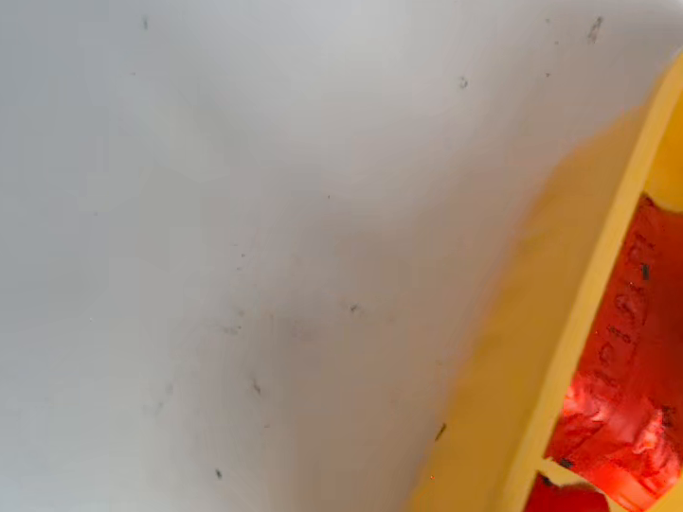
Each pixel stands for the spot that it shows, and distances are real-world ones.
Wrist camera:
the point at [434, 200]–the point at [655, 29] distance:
4.6 in
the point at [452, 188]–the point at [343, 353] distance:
2.3 in
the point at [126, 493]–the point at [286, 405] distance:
1.6 in
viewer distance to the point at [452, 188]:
7.7 in
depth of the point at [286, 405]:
6.6 in
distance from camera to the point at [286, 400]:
6.6 in
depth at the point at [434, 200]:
7.6 in
